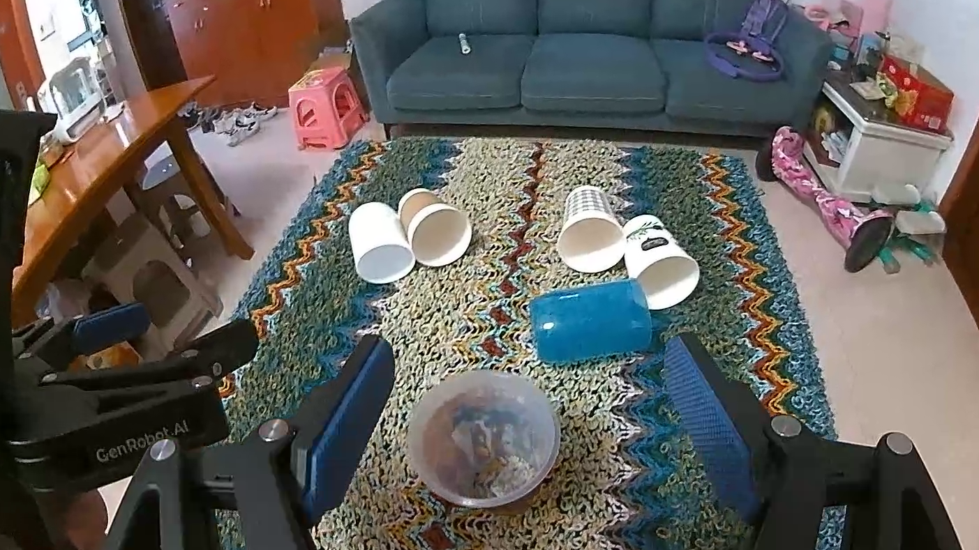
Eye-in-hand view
<question>In 'from the camera, the blue cup at (603, 318) is on the ___ of the printed plastic cup at (437, 231)', which option is correct, left or right?</question>
<answer>Right</answer>
<question>If the printed plastic cup at (437, 231) and the blue cup at (603, 318) were packed into a tray keeping their left-to-right order from the photo, which end would the printed plastic cup at (437, 231) go in, left or right?</question>
<answer>Left</answer>
<question>If you convert top-origin pixel y to y-up coordinates using y' = height - y, which has the larger y', the printed plastic cup at (437, 231) or the blue cup at (603, 318)?</question>
<answer>The printed plastic cup</answer>
